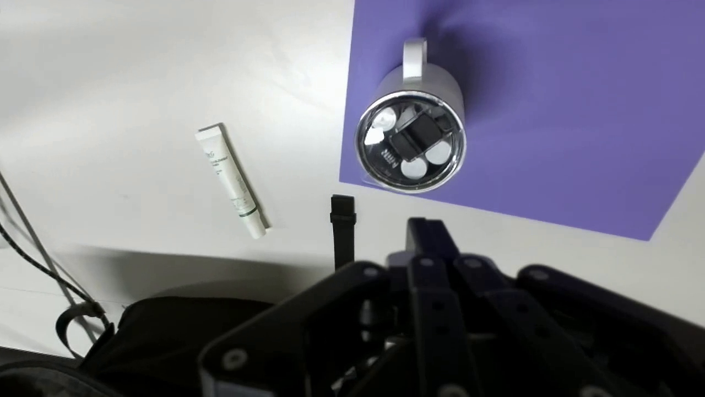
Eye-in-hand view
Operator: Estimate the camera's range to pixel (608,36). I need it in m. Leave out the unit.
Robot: 0.331
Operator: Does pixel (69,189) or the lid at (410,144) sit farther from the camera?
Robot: pixel (69,189)
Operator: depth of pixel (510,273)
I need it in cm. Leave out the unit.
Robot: 47.4
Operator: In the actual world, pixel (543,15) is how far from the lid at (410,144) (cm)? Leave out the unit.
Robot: 15.9
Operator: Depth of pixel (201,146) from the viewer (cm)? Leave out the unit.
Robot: 46.2
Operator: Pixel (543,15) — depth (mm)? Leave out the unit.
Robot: 333
